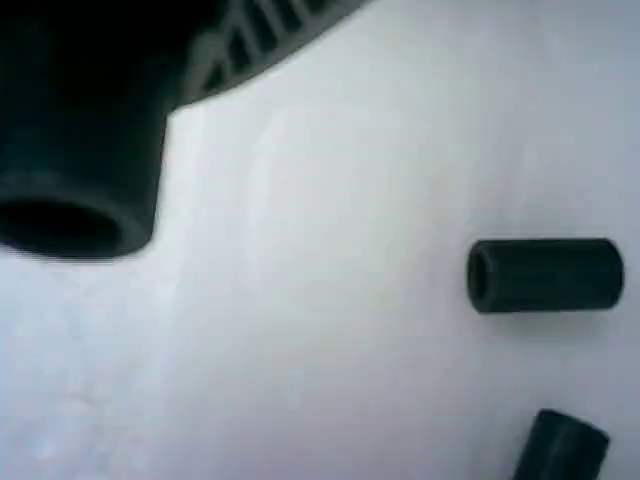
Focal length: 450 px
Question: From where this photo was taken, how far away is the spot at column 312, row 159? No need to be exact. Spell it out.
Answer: twenty-five centimetres

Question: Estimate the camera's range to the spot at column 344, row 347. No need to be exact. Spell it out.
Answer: twenty-six centimetres

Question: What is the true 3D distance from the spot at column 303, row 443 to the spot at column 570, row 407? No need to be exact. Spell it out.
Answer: sixteen centimetres

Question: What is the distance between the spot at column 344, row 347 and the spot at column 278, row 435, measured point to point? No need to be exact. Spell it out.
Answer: six centimetres

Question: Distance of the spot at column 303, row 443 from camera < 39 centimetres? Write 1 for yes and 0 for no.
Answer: 1

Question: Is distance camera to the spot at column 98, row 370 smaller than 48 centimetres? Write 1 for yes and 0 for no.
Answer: 1

